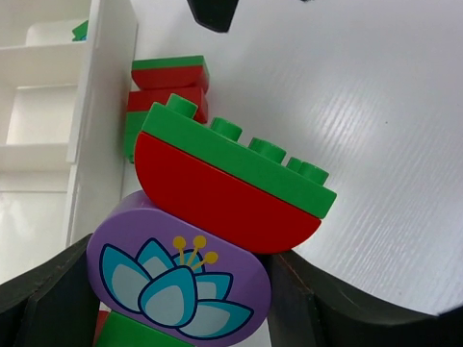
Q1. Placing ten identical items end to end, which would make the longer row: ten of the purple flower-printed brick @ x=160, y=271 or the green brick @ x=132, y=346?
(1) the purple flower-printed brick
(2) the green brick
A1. 1

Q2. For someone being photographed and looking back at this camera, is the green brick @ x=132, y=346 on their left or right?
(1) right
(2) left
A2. 1

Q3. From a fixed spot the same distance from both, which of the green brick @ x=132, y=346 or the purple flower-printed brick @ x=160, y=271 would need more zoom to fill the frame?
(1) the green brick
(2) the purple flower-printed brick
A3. 1

